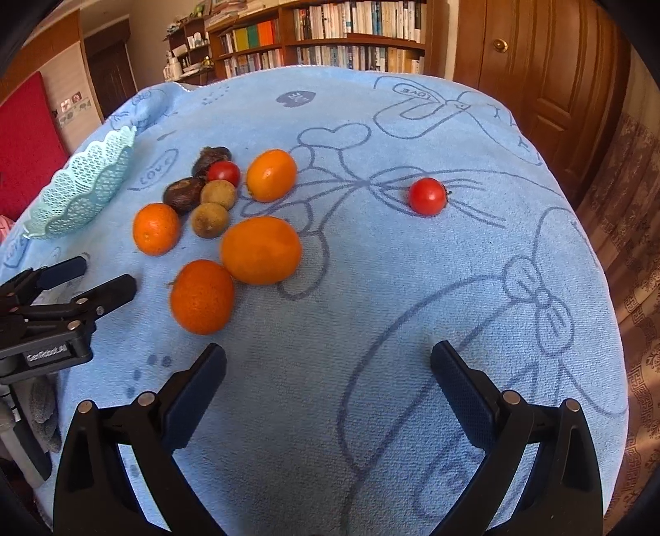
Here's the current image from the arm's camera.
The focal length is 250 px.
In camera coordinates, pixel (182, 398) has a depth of 0.066 m.
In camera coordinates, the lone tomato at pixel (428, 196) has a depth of 0.157 m.
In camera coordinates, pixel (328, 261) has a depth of 0.150 m.
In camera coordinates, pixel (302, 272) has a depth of 0.147 m.
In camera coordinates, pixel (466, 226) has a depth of 0.162 m.
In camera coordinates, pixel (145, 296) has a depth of 0.144 m.
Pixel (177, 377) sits 0.075 m from the camera.
